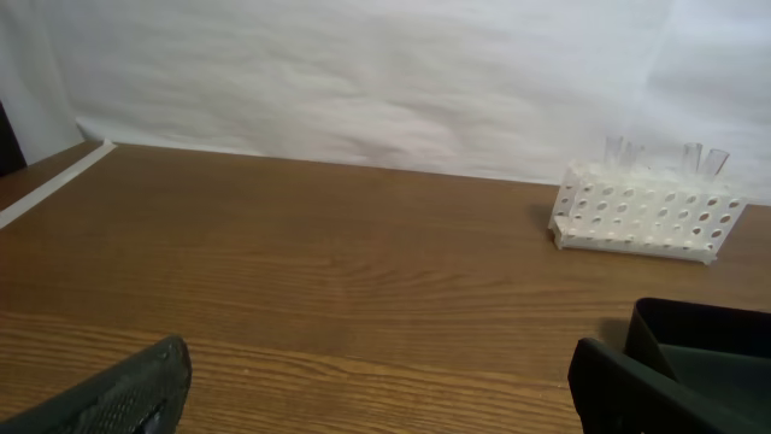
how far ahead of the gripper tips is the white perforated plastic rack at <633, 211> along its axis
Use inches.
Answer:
13.3 inches along the approach axis.
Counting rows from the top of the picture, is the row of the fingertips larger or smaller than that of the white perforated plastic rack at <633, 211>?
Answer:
The row number is larger for the fingertips.
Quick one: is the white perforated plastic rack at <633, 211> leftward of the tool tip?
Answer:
no
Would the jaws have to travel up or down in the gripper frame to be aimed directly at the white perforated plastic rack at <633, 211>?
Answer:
It's down in the gripper's frame.
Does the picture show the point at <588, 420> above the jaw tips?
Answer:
No.
